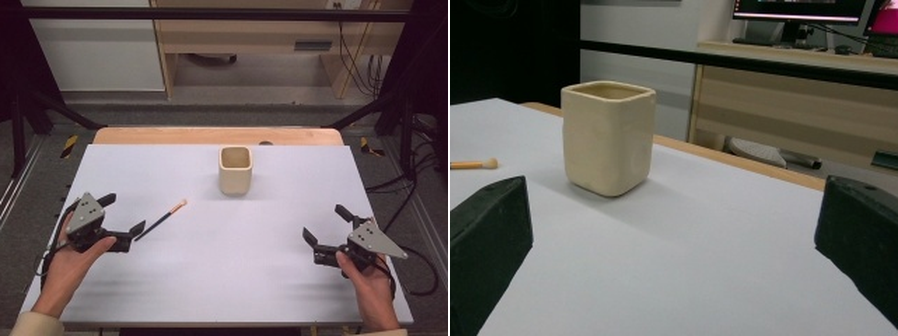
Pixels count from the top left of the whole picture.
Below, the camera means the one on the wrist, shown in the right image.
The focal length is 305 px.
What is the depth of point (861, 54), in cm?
126.3
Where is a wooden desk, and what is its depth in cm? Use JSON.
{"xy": [827, 105], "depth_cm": 124.4}
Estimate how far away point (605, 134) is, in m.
0.290
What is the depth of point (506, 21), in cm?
148.7
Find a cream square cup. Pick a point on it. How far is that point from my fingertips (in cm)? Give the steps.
Where the fingertips would meet: pixel (670, 185), depth ~ 11.2 cm
Cream square cup: pixel (607, 137), depth ~ 29.1 cm
Forward = object depth - fingertip depth = 29.1 - 11.2 = 17.9 cm
Right of the fingertips ~ -4.6 cm
Down from the fingertips ~ -3.5 cm
Distance = sqrt(forward**2 + right**2 + down**2) = sqrt(17.9**2 + (-4.6)**2 + (-3.5)**2) = 18.8 cm
